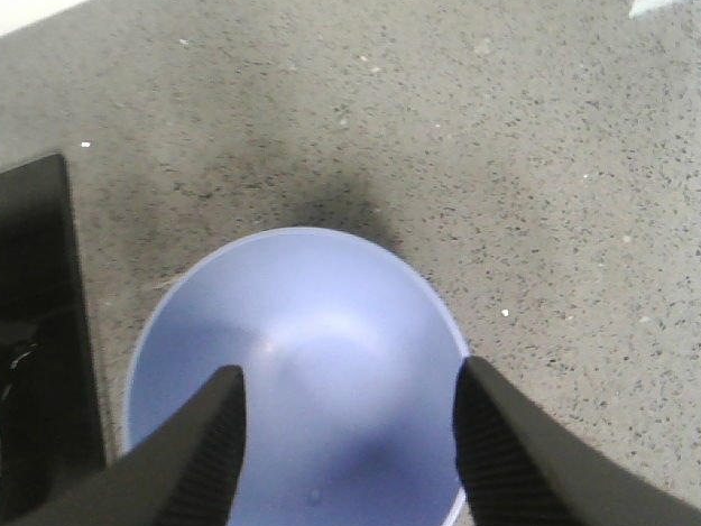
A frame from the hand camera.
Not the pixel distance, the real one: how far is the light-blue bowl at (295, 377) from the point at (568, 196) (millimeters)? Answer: Estimated: 173 millimeters.
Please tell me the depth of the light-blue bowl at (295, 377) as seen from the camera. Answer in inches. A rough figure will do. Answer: 12 inches.
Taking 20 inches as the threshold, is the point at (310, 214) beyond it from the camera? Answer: nope
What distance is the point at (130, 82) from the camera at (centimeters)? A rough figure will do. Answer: I'd estimate 37 centimeters.
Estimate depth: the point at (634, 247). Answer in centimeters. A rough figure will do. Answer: Depth: 28 centimeters.
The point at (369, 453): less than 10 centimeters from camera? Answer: nope
